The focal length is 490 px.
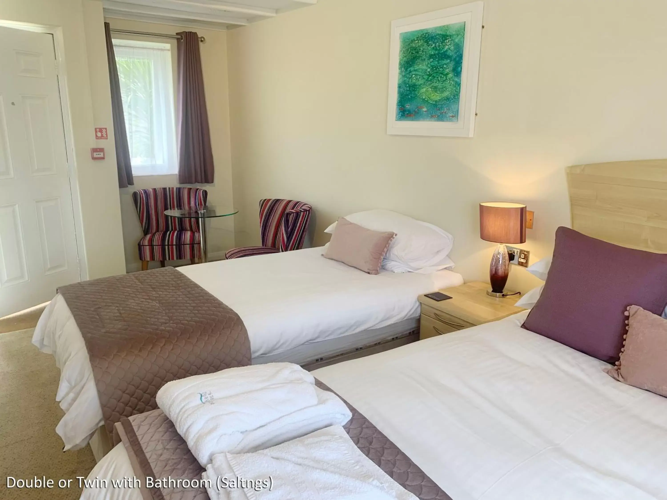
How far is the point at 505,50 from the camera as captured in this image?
103 inches

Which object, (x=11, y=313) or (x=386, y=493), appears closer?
(x=386, y=493)

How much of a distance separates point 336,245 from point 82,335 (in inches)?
64.9

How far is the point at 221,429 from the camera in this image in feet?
4.03

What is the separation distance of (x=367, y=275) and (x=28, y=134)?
9.21 ft

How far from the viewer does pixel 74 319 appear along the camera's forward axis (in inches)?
87.9

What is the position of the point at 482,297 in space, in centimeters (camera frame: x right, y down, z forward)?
(82, 26, 271)

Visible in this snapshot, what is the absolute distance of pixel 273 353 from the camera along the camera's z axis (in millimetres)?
2381

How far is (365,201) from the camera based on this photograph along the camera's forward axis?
3.71 metres

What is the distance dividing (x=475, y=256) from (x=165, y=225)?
313cm

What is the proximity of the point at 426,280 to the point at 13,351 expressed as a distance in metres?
2.73

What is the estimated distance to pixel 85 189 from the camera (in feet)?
13.2

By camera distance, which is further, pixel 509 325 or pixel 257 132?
pixel 257 132

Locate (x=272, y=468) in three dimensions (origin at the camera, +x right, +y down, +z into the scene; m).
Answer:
(-0.14, 0.50, 1.11)

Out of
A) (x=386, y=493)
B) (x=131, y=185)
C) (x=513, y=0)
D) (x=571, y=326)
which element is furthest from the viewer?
(x=131, y=185)

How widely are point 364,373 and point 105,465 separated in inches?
33.5

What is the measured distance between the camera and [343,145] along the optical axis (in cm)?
383

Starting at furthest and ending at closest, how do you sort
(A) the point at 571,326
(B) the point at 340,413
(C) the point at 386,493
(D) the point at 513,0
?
1. (D) the point at 513,0
2. (A) the point at 571,326
3. (B) the point at 340,413
4. (C) the point at 386,493

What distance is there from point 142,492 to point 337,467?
1.55ft

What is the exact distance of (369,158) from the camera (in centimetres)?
361

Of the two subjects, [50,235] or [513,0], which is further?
[50,235]

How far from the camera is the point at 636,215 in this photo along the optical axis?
2.12m

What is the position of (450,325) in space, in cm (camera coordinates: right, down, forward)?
(62, 40, 258)
